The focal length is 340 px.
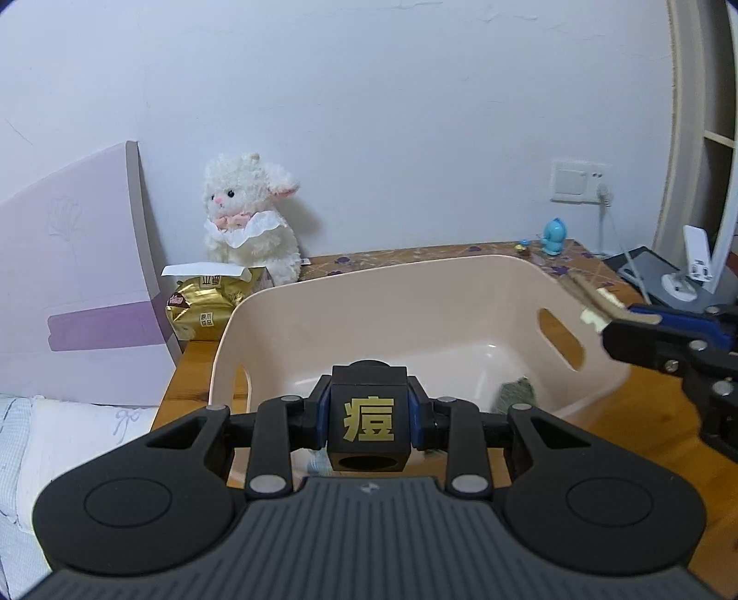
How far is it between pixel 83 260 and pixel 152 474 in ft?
2.234

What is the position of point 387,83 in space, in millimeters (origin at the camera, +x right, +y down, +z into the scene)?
(29, -355, 486)

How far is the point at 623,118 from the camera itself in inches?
20.37

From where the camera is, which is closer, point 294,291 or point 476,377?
point 294,291

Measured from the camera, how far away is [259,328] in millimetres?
318

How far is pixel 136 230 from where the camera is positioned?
0.497 metres

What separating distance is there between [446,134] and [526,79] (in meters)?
0.197

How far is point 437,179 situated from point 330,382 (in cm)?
53.2

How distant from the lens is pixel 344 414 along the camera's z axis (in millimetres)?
122

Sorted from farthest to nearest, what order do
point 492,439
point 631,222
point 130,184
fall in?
point 631,222
point 130,184
point 492,439

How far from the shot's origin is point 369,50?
45.2 cm

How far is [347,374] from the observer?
13.6 centimetres

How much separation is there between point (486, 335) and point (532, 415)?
0.312 meters

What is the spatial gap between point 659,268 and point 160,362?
1114 mm

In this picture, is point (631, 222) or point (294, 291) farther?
point (631, 222)

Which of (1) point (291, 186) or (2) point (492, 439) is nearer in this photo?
(2) point (492, 439)

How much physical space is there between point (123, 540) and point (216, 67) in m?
0.622

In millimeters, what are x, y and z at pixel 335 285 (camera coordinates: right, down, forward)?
(-33, -14, 328)

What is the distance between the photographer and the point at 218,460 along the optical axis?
0.075 meters

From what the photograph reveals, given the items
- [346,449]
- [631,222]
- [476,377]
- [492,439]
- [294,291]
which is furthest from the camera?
[631,222]

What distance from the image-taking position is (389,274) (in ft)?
1.102

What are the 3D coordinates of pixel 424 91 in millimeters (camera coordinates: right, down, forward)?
(92, -349, 496)

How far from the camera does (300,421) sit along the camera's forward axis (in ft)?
0.333
